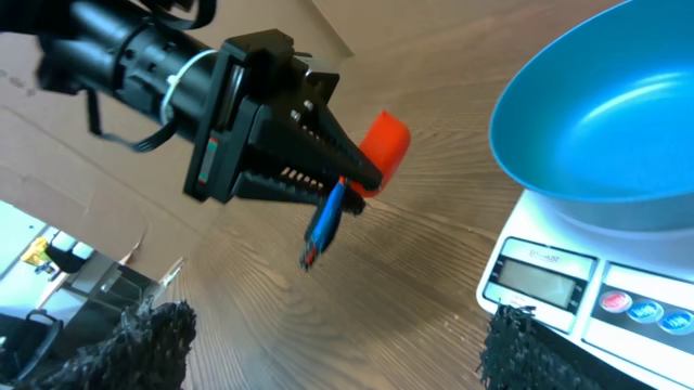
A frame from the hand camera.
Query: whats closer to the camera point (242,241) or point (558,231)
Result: In this photo, of point (242,241) and point (558,231), the one closer to the camera is point (558,231).
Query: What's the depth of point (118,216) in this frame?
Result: The distance from the camera to point (118,216) is 75.9 cm.
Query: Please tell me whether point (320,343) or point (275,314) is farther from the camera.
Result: Of point (320,343) and point (275,314), the one with the larger depth is point (275,314).
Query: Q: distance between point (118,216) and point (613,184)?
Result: From point (118,216) to point (613,184) it is 85.3 cm.
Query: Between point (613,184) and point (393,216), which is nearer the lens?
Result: Of point (613,184) and point (393,216), the one nearer the lens is point (613,184).
